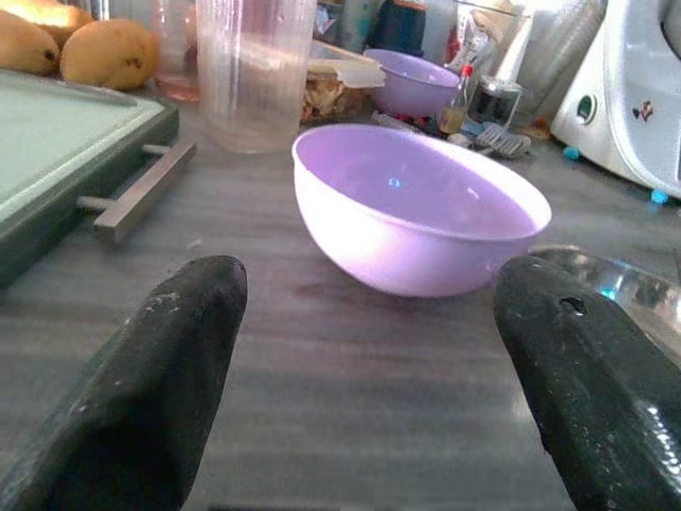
1. How far away does the purple bowl at (414,207) sit from the point where this was shot in centimetres? Just the number.
28.0
2. depth from camera for the point at (461,476)
(in centimetres) Just the number.
15.7
3. Between the purple bowl at (414,207) and the point at (154,326), what's the distance in centimetres? Just the number.
23.1
4. Note to self: check how much farther the point at (238,445) is from the camera than the point at (154,326). (in centimetres) Just the number.
8.3
5. From where the camera stands, is the point at (349,319) or the point at (242,168) closer?
point at (349,319)
6. what is distance between the point at (242,168) and the point at (238,445)
(in centimetres) Just the number.
23.6
7. Does the point at (444,306) or the point at (122,147) sit farther from the camera?
point at (122,147)
8. Could you work out the distance between the point at (122,147) and the point at (461,476) in centimetres? Just the number.
27.3
